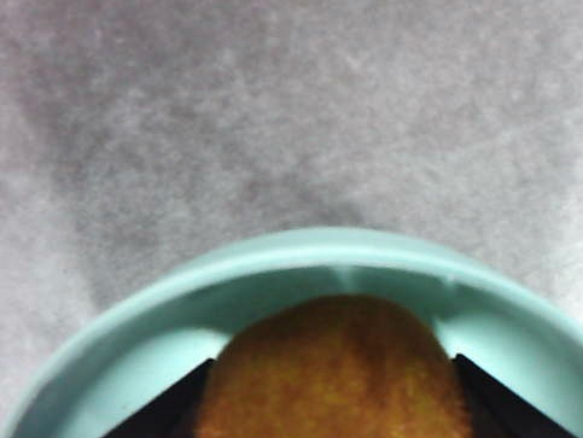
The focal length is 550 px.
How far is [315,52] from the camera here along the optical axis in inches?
5.07

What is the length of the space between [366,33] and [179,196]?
2.36 inches

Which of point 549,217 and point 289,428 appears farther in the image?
point 549,217

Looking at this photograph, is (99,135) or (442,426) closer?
(442,426)

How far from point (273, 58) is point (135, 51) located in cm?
3.2

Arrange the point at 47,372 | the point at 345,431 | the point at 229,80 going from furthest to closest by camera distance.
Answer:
the point at 47,372
the point at 229,80
the point at 345,431

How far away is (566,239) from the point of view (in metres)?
0.138

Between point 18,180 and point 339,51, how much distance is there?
0.277 feet

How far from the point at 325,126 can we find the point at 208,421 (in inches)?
2.84

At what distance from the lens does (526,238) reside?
5.43 inches

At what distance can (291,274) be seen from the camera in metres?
0.134

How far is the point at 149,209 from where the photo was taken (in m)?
0.142

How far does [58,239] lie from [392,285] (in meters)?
0.086

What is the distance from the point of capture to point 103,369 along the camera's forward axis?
0.485ft

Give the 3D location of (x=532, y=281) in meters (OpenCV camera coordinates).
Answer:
(0.064, 0.017, 0.141)

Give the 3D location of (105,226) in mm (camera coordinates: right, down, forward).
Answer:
(-47, 2, 144)

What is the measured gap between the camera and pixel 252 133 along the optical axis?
0.135 m

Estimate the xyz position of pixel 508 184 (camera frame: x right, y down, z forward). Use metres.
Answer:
(0.054, -0.009, 0.134)

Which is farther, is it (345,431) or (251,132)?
(251,132)

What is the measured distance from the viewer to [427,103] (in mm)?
130

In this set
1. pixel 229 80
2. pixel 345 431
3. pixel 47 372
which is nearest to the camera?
pixel 345 431

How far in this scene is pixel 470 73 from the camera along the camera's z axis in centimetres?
12.8

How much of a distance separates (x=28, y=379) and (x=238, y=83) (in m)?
0.101
